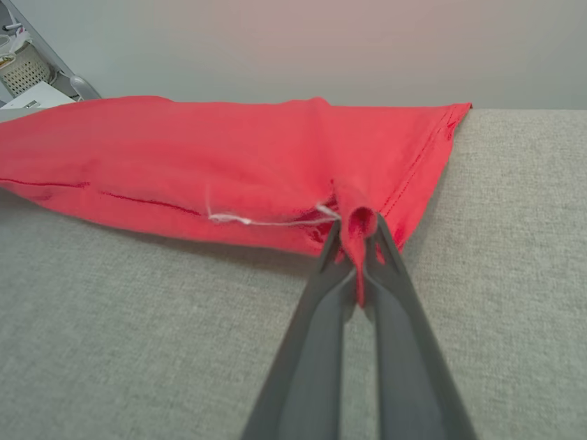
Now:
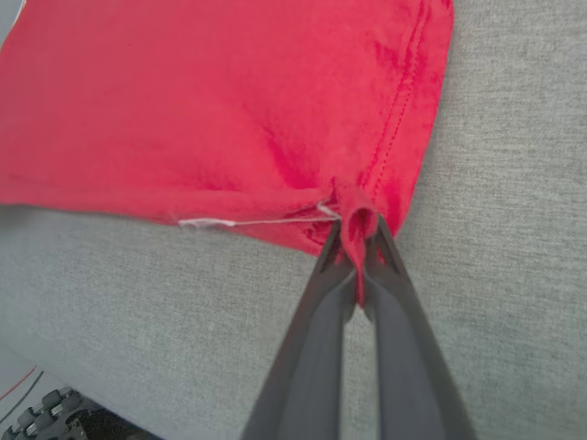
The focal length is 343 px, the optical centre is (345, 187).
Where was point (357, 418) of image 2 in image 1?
out of view
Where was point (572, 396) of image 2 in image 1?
out of view
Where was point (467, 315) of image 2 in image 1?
out of view
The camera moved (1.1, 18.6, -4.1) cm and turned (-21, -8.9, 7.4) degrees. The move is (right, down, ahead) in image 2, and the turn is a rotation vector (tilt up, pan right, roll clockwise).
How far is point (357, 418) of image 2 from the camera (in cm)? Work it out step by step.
In image 1: out of view, so can't triangulate
Depth by eye: about 12.9 cm
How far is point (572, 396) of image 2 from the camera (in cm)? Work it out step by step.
In image 1: out of view, so can't triangulate
Depth by eye: about 10.7 cm
